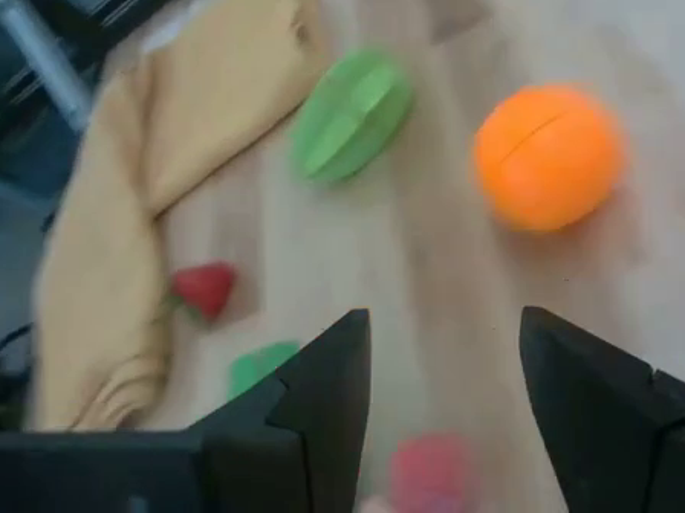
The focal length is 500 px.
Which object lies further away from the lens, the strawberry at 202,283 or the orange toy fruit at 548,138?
The strawberry, I'd say.
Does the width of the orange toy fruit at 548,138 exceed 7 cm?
no
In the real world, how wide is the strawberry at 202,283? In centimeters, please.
Around 2.8 cm, I'd say.
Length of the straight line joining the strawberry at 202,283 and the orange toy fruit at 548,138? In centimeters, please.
Roughly 19.9 cm in a straight line.
